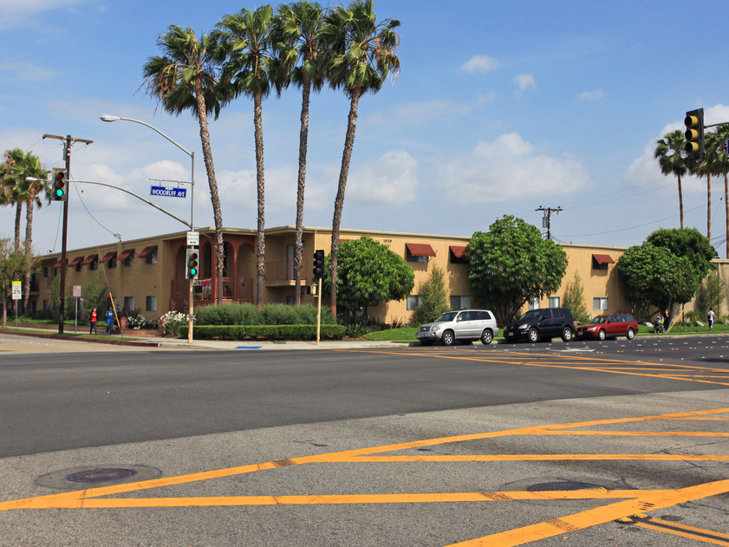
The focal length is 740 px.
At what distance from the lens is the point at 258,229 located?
4044 cm

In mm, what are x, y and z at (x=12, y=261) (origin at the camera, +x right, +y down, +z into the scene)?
(-26040, -896, 55099)

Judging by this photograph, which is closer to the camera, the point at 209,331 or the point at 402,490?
the point at 402,490

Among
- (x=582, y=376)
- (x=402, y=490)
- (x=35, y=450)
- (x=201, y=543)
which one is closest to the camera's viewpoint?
(x=201, y=543)

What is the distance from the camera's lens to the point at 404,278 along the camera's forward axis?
1645 inches

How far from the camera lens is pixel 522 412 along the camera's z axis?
12.0m

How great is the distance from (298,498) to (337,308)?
1432 inches

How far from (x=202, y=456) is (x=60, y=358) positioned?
16.6 metres

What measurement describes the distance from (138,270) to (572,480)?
47.6 m

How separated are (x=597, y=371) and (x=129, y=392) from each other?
11.5 metres

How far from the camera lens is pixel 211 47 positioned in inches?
1565

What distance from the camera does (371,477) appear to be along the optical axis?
7.46 meters

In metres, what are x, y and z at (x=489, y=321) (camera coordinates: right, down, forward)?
(6.10, 2.33, 36.32)

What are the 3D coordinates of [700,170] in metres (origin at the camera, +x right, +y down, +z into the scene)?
(27.94, -8.57, 61.77)

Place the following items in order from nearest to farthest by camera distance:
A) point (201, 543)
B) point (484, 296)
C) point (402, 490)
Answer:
point (201, 543) < point (402, 490) < point (484, 296)

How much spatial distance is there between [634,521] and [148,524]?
3850 millimetres

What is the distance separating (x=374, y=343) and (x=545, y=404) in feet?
75.5

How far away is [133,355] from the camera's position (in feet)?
80.3

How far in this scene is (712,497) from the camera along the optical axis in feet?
21.7

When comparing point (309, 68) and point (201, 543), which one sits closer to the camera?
point (201, 543)

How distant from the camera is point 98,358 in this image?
75.6ft

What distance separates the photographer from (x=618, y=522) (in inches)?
230

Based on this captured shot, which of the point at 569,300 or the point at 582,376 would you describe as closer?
the point at 582,376
